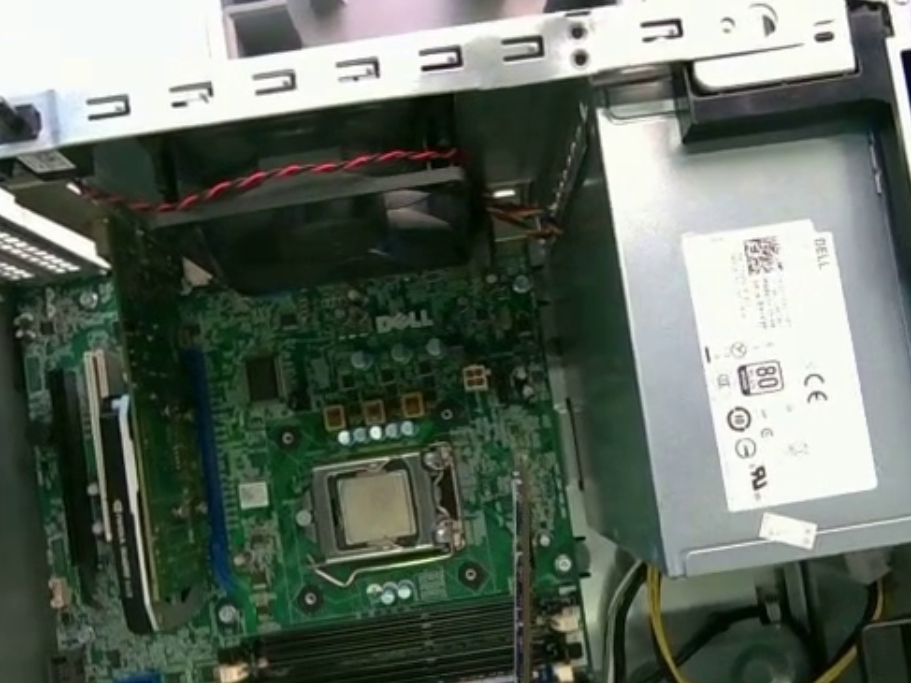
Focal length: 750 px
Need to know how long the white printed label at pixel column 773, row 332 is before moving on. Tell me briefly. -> I'd put the white printed label at pixel column 773, row 332 at 7.8 centimetres.
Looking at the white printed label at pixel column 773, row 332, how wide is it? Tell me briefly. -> Best guess: 4.2 centimetres.
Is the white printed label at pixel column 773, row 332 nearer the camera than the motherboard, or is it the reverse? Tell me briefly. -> The white printed label is nearer the lens.
